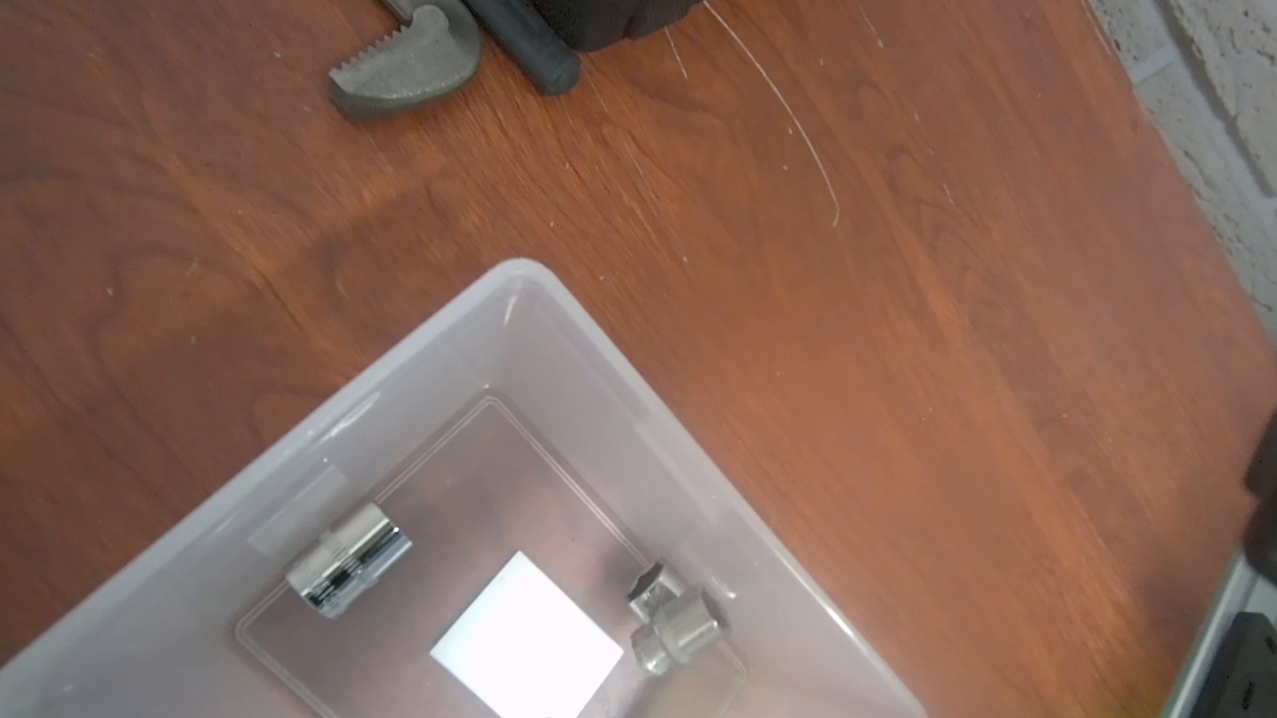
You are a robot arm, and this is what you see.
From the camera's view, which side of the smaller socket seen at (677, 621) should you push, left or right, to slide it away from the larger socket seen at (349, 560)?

left

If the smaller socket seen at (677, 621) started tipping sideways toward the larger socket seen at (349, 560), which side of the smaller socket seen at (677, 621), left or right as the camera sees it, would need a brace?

left

